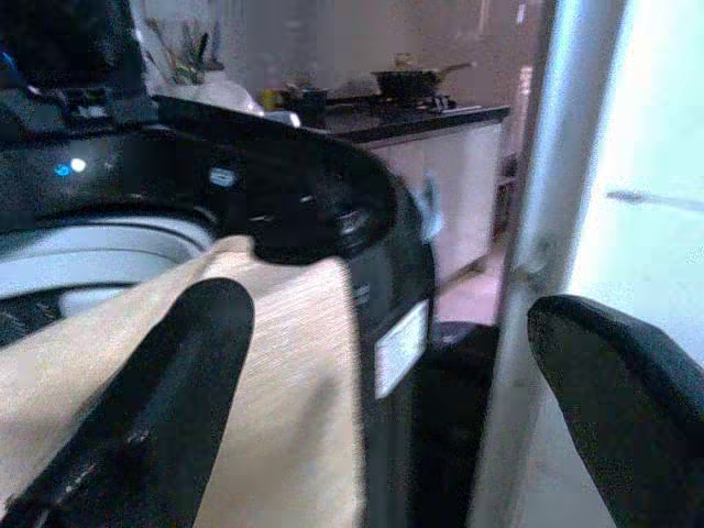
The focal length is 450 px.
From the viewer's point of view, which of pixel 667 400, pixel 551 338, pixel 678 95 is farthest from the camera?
pixel 678 95

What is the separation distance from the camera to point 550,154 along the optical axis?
0.310 m

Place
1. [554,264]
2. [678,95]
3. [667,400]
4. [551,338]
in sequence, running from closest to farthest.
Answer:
[667,400] < [551,338] < [678,95] < [554,264]

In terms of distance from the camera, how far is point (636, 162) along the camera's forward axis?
0.913ft

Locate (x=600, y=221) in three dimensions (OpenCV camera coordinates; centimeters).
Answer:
(16.5, -2.8, 30.1)

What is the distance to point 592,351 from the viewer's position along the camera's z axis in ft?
0.261

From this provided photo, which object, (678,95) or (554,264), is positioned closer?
(678,95)

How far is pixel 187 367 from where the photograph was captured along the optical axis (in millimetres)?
69

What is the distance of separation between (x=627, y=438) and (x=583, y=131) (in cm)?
26.4

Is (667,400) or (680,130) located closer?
(667,400)

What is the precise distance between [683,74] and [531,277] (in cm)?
16.4

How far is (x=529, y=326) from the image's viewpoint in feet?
0.360

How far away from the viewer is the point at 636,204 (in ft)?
0.939

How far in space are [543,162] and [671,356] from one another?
0.278m

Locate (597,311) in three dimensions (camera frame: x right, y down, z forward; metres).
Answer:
(0.046, 0.009, 0.084)

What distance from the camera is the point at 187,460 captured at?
70mm

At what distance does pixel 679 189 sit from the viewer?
0.271 metres

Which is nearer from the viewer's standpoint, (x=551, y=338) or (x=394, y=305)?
(x=551, y=338)

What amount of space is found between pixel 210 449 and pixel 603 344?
0.238ft

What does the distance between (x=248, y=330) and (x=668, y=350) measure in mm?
82

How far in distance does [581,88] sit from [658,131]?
5.2cm

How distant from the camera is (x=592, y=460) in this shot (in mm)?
82

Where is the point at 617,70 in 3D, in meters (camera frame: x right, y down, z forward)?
(0.156, -0.115, 0.266)
